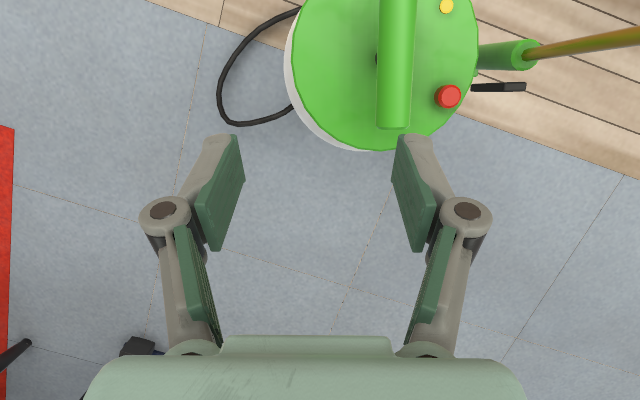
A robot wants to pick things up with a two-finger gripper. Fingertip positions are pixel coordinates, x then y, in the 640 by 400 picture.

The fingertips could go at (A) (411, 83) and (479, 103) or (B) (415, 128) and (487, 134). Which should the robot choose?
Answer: A

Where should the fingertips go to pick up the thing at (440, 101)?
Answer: [[440, 121], [448, 70]]

